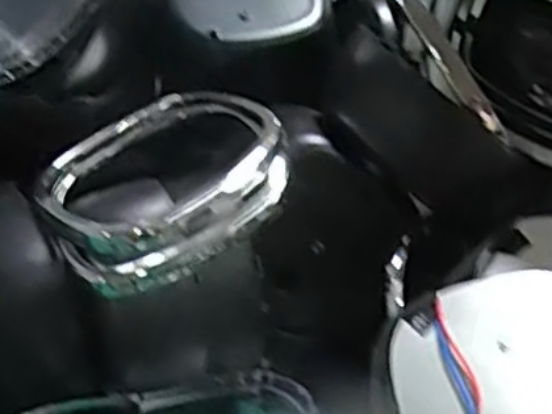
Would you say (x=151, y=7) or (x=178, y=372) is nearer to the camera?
(x=178, y=372)

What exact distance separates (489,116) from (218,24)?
0.203 meters

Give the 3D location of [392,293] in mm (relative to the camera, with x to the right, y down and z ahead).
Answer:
(72, 54, 516)

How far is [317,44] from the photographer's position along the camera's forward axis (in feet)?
2.060

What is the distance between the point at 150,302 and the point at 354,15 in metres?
0.339

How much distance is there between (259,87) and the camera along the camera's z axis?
0.634 meters

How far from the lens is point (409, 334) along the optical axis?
0.422 metres

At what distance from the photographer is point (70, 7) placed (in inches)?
24.20

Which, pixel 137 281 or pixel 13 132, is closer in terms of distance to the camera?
pixel 137 281

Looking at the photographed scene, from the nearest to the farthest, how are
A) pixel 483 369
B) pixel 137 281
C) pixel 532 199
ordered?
pixel 483 369
pixel 137 281
pixel 532 199

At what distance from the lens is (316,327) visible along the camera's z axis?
0.571 metres

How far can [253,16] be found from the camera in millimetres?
597

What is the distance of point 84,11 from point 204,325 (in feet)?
0.866

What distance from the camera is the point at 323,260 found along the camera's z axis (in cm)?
56.7

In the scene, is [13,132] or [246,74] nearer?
[13,132]

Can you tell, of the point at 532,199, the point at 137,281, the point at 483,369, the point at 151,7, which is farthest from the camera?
the point at 151,7

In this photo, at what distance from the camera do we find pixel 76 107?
570 mm

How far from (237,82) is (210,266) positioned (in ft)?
0.590

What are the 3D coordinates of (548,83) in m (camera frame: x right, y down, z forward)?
(0.158, -0.072, 0.489)

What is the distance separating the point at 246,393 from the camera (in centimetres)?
57.2

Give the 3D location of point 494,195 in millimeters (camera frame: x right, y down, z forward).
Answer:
(142, -8, 544)

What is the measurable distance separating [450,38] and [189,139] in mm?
218
